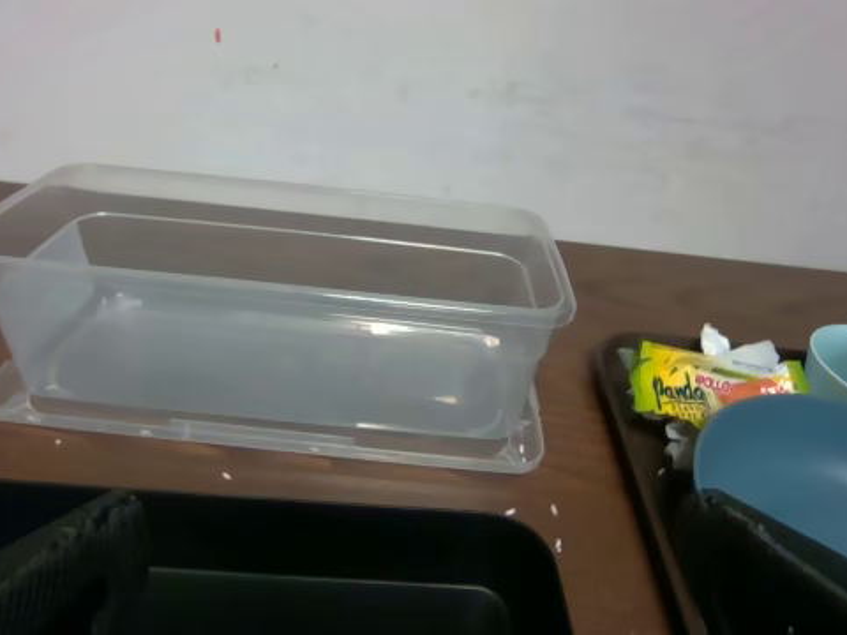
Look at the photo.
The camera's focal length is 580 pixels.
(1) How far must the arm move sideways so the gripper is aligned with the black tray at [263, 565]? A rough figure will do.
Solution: 7 cm left.
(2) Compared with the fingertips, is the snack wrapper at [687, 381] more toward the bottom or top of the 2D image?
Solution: Top.
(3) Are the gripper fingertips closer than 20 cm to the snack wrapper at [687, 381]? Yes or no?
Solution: No.
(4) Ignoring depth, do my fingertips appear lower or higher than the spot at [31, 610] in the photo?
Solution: Higher.
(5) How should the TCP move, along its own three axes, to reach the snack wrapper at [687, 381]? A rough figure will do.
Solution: 17 cm right; 12 cm down; 23 cm forward.
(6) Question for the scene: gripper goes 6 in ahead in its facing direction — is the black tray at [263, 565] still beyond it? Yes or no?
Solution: No.
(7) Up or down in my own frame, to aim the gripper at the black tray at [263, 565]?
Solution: Down.
